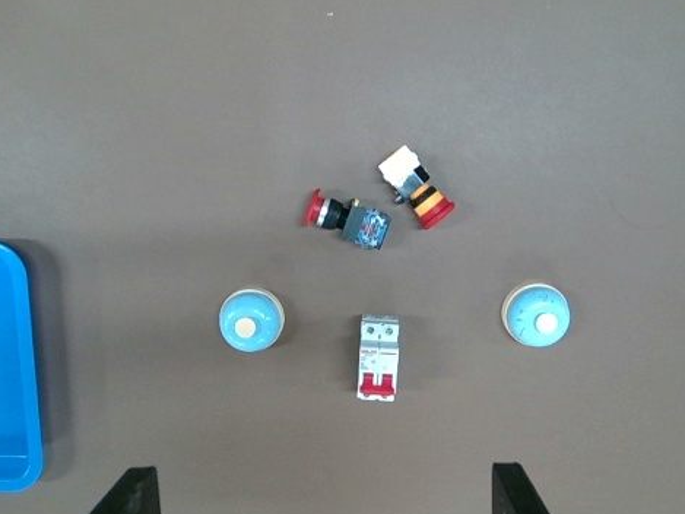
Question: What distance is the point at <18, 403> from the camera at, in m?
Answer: 0.603

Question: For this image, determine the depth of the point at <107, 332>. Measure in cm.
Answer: 59.1

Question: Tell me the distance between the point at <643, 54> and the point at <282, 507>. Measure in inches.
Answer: 23.1

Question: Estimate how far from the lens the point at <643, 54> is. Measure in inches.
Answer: 20.6

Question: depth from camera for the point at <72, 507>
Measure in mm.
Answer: 623

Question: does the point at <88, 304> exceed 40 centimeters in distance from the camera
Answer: Yes

